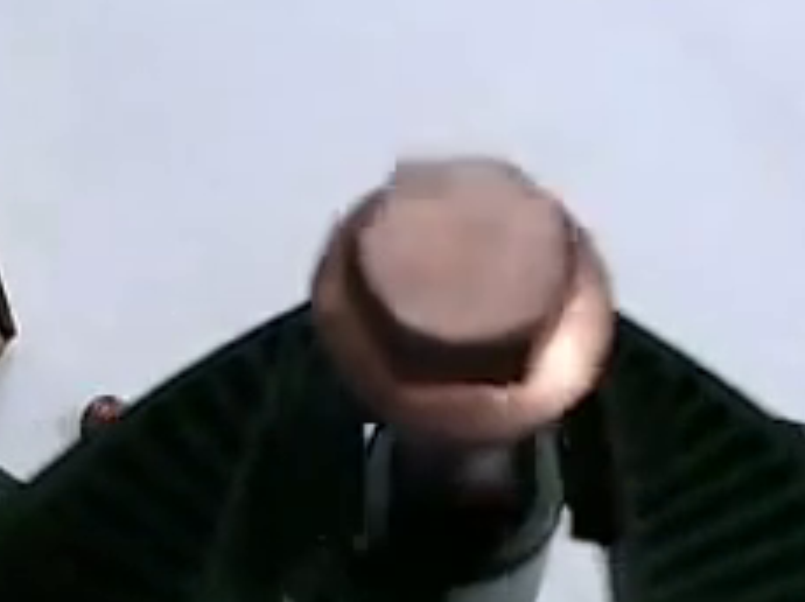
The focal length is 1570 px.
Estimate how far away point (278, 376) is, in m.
0.115
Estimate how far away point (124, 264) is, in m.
0.305
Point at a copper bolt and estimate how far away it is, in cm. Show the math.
Pixel: (463, 313)
Endpoints: (360, 399), (566, 214)
Span in pixels = √((566 - 360)² + (399 - 214)²) = 277 px
Real span ≈ 2.0 cm
Distance from the camera = focal length · real span / span in pixels = 1570 · 2.0 / 277 = 11.3 cm
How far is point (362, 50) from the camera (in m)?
0.337
